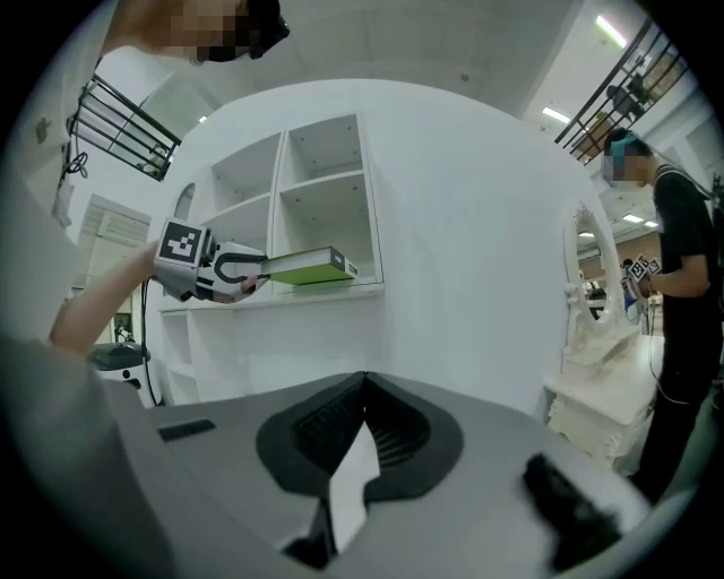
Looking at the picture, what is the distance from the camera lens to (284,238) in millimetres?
471

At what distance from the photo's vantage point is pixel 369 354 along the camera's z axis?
61.5 cm

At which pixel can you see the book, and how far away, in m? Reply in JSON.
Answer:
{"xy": [307, 269], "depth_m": 0.292}

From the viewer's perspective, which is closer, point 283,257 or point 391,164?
point 283,257

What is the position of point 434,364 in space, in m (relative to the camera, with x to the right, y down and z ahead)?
(0.265, 0.290, 0.581)

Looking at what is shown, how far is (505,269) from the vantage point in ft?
1.870

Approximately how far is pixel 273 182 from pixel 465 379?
0.976 meters

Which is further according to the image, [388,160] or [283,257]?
[388,160]

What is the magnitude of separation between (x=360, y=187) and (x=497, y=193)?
62.6 cm

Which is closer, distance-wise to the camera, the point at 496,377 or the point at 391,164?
the point at 496,377

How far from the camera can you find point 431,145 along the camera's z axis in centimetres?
64.5

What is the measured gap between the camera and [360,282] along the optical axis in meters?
0.391

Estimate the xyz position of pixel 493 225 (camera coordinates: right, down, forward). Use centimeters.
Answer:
(53.8, -25.7, 58.7)

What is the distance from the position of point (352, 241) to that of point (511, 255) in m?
0.662

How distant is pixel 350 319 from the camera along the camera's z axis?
2.083ft

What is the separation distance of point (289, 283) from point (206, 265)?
0.190m

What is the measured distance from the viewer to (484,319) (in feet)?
1.867

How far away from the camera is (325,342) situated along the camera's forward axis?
63.7cm
